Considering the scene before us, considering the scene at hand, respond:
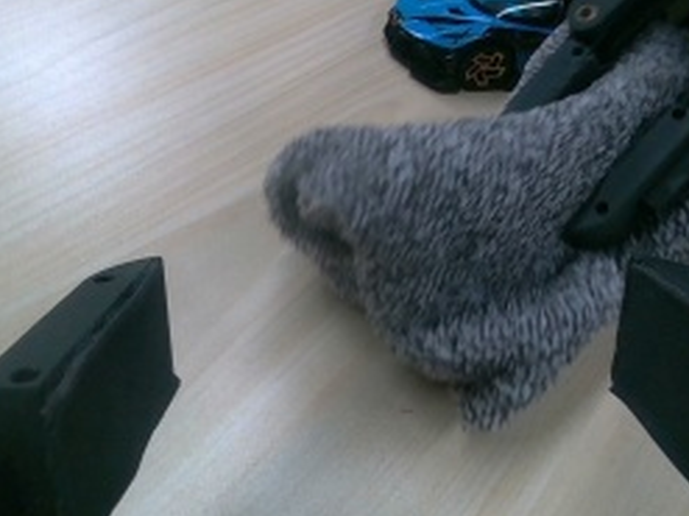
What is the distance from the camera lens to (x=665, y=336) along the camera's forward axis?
0.266 feet

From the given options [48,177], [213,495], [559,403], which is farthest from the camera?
[48,177]

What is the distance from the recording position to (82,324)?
0.07 metres

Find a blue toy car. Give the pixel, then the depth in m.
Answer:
(475, 4), 0.250 m

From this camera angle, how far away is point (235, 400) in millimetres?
156

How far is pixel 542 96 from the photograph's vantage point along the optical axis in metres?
0.16

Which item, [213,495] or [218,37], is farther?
[218,37]

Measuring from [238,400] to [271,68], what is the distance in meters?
0.15

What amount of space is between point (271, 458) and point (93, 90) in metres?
0.16

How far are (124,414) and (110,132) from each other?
0.522ft

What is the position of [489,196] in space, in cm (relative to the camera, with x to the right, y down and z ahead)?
(3.2, -1.3, 13.2)

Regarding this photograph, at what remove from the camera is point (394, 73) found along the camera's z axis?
0.25 meters

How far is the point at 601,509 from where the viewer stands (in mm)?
148

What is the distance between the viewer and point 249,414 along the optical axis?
0.15 m

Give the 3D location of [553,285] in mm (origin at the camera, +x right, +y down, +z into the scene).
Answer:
(50, 7, 144)

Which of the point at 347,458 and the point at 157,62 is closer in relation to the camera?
the point at 347,458

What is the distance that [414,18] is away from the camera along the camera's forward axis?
0.25 meters
